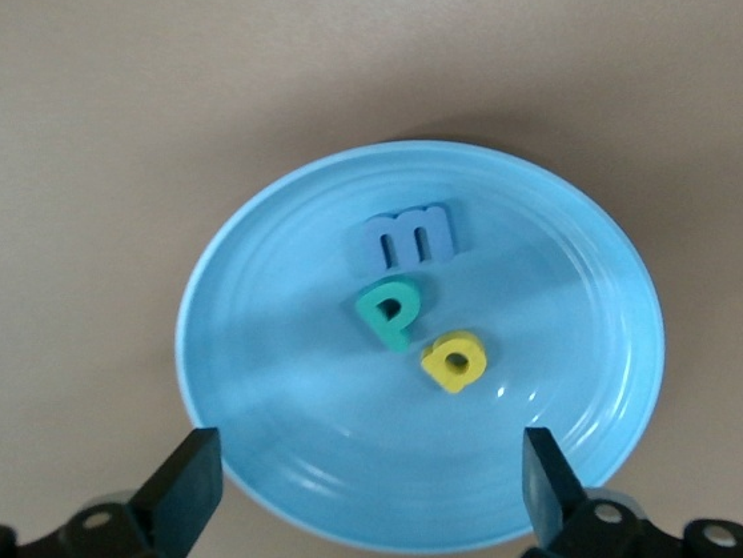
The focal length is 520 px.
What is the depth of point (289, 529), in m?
0.27
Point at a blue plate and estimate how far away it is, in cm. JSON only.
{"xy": [243, 385], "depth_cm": 22.4}
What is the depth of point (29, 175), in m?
0.20
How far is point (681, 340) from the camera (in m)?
0.23
